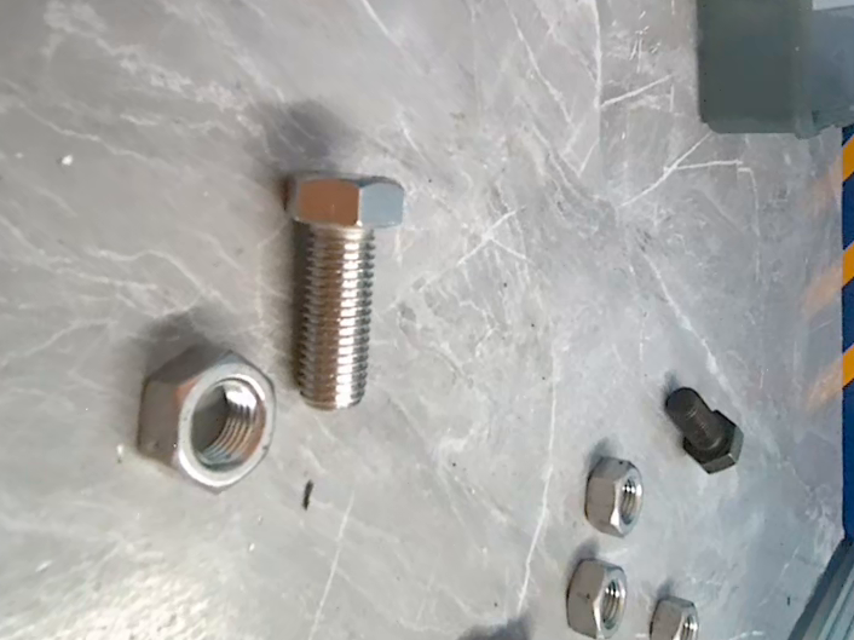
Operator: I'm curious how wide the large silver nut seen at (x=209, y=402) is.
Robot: The large silver nut seen at (x=209, y=402): about 1.1 in.
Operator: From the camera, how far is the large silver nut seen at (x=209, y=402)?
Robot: Depth: 6.3 in.
